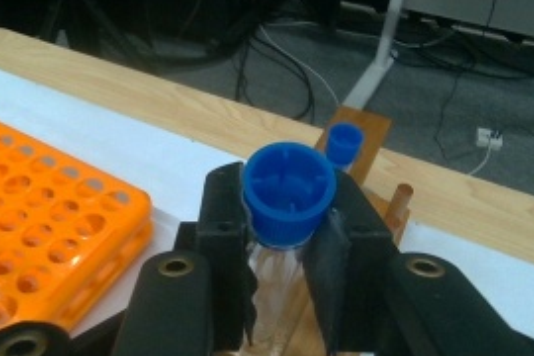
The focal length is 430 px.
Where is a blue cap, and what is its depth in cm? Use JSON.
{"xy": [287, 175], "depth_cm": 9.4}
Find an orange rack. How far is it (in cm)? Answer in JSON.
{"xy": [50, 220], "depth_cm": 26.4}
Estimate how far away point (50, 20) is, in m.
1.450
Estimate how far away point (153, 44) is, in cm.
162.9
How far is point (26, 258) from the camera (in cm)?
24.4
